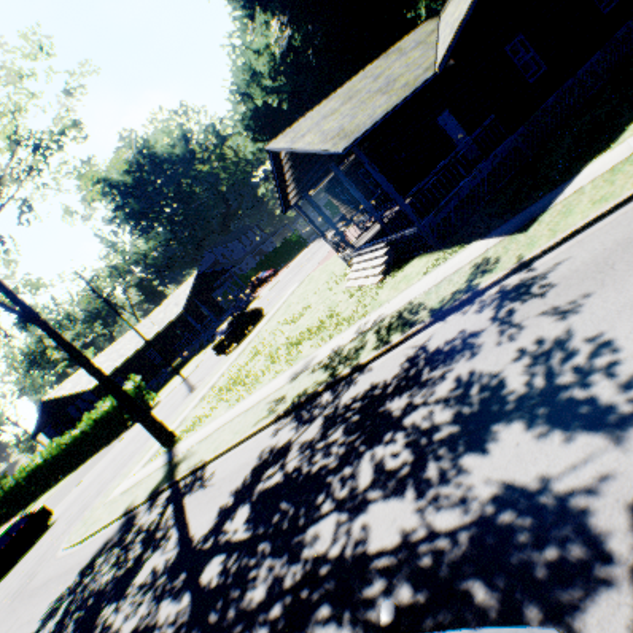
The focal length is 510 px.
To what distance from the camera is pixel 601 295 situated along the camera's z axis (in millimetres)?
7083

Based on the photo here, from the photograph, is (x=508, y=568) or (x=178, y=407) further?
(x=178, y=407)

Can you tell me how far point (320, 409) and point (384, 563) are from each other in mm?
6387

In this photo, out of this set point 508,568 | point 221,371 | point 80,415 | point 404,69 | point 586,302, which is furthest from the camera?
point 80,415

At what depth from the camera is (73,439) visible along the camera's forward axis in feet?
164

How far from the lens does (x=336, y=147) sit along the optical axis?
1519cm

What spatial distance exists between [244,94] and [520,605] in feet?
127

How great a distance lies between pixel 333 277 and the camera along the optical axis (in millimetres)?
29196

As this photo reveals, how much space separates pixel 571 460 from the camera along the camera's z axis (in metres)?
5.30

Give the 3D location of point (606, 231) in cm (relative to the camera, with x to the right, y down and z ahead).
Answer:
(527, -153, 846)

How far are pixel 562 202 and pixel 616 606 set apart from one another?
909cm

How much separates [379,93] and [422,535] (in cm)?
1487

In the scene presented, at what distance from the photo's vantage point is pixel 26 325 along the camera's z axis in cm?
2580

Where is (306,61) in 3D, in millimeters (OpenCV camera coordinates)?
(-615, -16330, 31064)

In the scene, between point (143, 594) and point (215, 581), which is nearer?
point (215, 581)

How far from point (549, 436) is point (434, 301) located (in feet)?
21.9

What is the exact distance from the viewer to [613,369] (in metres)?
5.77

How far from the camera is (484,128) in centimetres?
1741

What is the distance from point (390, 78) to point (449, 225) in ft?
19.0

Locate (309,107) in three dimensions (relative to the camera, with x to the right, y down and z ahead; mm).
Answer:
(-438, -15251, 35739)

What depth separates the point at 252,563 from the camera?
9293 millimetres

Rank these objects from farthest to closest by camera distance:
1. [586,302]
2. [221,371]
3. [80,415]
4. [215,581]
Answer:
[80,415]
[221,371]
[215,581]
[586,302]
